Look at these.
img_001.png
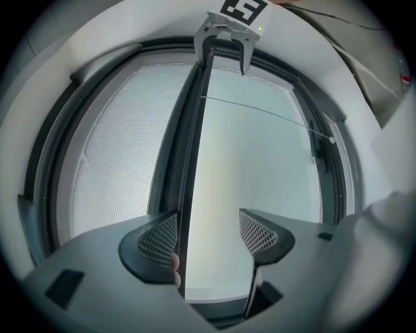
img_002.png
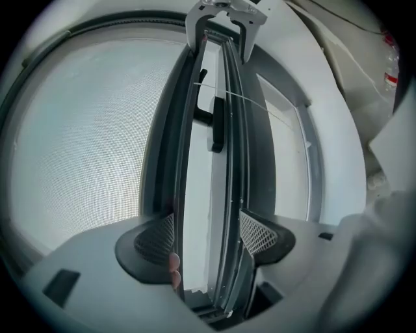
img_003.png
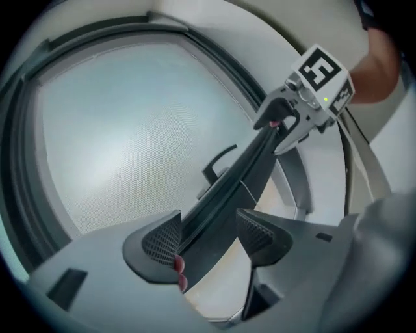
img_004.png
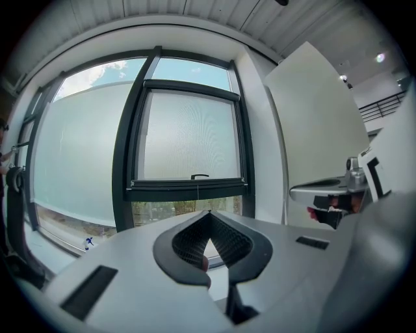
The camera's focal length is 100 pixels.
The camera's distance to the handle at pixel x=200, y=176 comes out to 68.7 cm.
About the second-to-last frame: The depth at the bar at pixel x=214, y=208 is 18.6 cm.
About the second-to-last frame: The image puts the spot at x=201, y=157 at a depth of 25.8 cm.
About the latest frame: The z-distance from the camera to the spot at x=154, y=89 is 62.0 cm.
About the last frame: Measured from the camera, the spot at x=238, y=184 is 71.6 cm away.
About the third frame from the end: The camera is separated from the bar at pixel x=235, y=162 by 13.9 cm.
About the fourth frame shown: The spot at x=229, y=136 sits 82.7 cm from the camera.
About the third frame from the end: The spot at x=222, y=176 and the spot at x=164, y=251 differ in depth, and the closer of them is the spot at x=164, y=251.
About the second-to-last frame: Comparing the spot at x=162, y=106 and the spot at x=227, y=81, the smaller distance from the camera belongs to the spot at x=162, y=106.
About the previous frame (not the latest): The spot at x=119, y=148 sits 17.0 cm from the camera.
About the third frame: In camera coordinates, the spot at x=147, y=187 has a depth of 18.6 cm.
